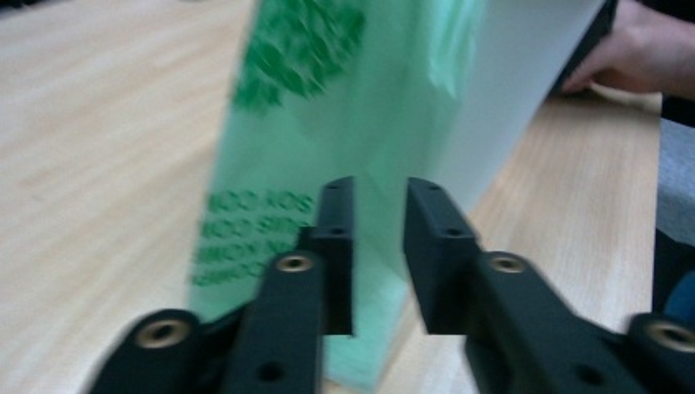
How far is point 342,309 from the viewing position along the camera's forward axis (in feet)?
0.264

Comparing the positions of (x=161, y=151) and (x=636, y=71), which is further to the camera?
(x=636, y=71)

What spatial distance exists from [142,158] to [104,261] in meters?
0.082

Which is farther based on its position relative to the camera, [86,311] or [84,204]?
[84,204]

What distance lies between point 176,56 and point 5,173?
0.556 feet

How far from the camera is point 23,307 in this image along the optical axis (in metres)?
0.173

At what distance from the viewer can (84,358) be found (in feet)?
0.526

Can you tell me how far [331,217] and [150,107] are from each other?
26.0 centimetres

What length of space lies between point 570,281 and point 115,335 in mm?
241

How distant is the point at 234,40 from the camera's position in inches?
14.28

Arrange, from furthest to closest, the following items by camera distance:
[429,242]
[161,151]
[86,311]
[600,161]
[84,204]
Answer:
1. [600,161]
2. [161,151]
3. [84,204]
4. [86,311]
5. [429,242]

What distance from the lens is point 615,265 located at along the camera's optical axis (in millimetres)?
212

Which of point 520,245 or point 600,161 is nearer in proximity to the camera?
point 520,245

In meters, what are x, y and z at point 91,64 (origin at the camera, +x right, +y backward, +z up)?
(-0.230, -0.317, 0.119)

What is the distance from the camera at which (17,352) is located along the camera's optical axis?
16.0 centimetres

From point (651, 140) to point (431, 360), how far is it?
0.931ft

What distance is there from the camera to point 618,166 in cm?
27.4

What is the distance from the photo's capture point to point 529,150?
28.0cm

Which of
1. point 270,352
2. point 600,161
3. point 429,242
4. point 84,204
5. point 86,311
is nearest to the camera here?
point 270,352

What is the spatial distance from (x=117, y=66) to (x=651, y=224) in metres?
0.439

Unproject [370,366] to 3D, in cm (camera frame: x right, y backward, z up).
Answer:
(1.1, -16.5, -7.9)

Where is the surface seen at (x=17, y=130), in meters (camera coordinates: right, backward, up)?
(-0.238, -0.255, 0.048)

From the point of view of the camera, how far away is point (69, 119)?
0.875ft
